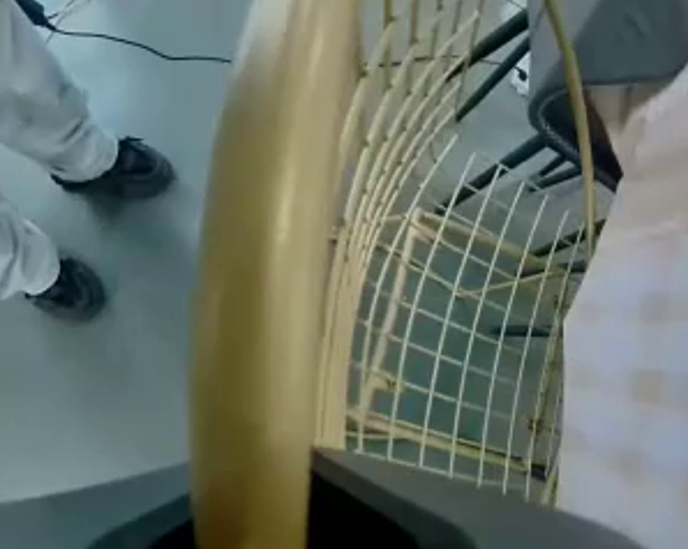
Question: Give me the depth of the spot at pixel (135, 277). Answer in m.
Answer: Roughly 0.876 m.

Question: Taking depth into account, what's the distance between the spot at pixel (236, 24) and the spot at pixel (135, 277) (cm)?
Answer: Roughly 102.2 cm.

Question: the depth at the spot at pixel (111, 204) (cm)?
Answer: Roughly 89.1 cm.

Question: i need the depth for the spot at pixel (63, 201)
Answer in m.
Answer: Roughly 0.845 m.

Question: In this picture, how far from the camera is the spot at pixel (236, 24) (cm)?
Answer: Roughly 112.6 cm.

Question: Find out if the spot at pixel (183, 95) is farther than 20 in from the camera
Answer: Yes.

